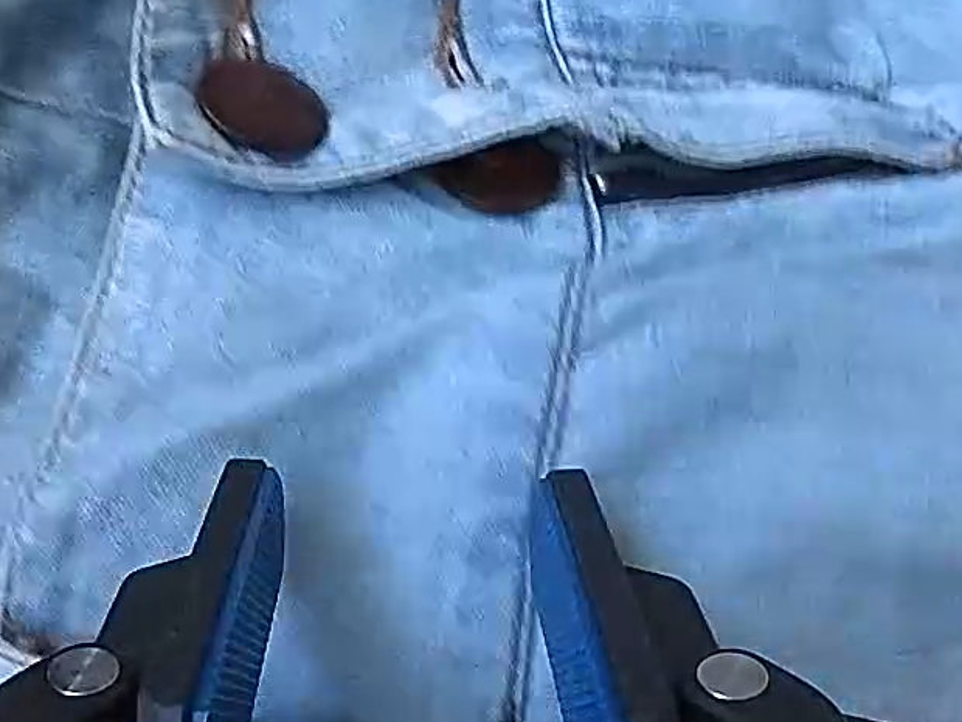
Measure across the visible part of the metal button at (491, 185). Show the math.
True size ≈ 2.1 cm
Opposite edges: (453, 198), (561, 163)
Size in pixels = sqrt((561 - 453)^2 + (198 - 163)^2) = 114 px
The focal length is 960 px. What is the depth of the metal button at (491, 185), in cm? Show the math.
Depth = focal length * true size / size in pixels = 960 * 2.1 / 114 = 17.7 cm
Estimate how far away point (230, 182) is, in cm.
15.9
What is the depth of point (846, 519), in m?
0.14
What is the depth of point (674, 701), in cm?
7.4
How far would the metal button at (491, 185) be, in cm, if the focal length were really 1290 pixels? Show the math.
Depth = focal length * true size / size in pixels = 1290 * 2.1 / 114 = 23.8 cm
